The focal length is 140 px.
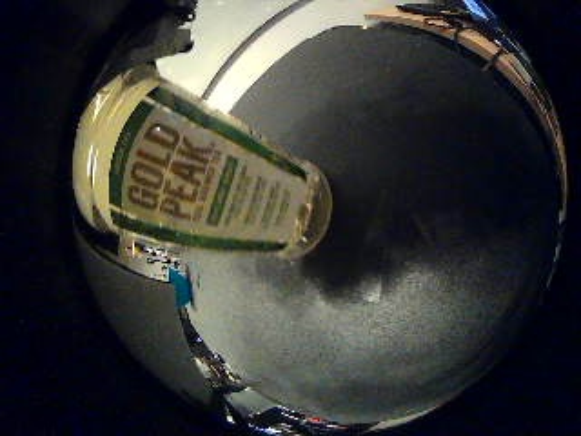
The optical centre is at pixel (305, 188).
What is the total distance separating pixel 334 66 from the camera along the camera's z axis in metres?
0.16

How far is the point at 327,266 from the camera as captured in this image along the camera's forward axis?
8.3cm

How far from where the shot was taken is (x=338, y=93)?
0.13m

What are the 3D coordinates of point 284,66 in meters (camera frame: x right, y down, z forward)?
(-0.082, -0.336, 0.309)

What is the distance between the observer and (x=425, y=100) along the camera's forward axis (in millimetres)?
75

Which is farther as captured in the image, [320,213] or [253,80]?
[253,80]

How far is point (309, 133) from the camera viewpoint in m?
0.14

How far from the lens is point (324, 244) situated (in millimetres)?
90

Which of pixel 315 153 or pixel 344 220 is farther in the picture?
pixel 315 153

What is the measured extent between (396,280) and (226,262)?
188 millimetres

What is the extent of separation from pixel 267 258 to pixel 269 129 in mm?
168

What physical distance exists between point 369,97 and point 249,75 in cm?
58.9

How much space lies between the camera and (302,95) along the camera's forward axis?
0.570ft

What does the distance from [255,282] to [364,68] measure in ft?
0.85

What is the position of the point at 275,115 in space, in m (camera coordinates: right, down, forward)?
(-0.059, -0.109, 0.197)

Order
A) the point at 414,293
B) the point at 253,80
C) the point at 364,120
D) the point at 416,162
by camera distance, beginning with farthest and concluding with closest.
the point at 253,80
the point at 364,120
the point at 416,162
the point at 414,293

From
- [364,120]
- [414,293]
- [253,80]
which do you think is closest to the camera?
[414,293]

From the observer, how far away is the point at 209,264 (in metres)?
0.17

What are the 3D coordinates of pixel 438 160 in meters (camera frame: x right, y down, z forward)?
(0.075, -0.015, 0.064)

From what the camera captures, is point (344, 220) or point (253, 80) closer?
point (344, 220)

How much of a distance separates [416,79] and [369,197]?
117 millimetres

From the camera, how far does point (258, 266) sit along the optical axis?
4.55 inches

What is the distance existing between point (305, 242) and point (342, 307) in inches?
1.94
